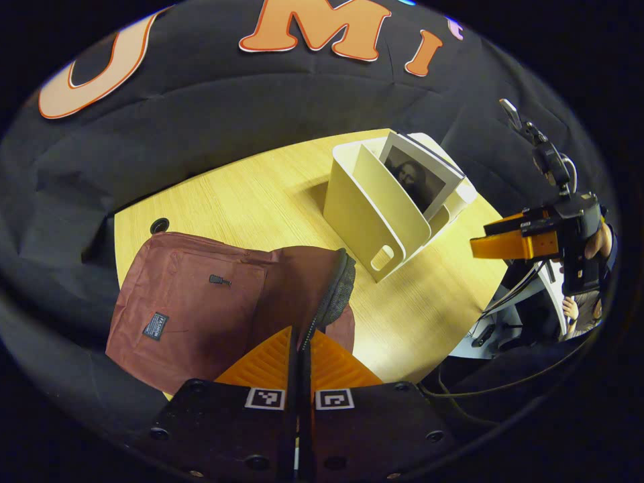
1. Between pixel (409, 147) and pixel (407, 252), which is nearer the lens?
Pixel (409, 147).
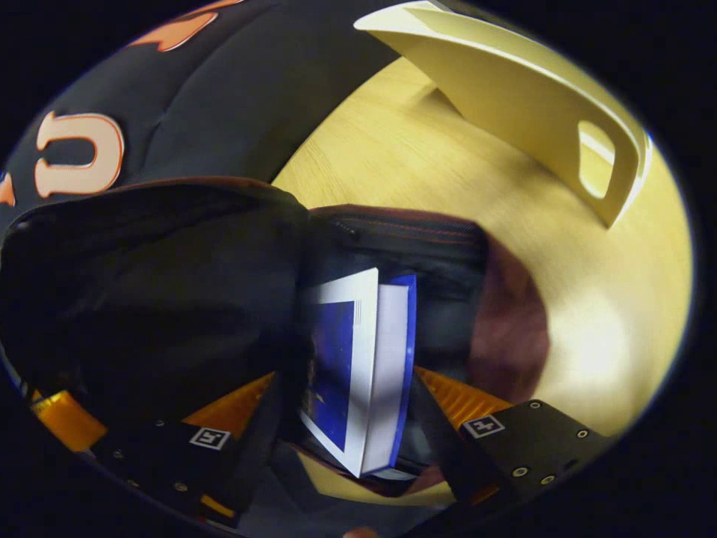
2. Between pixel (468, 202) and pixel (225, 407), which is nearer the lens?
Pixel (225, 407).
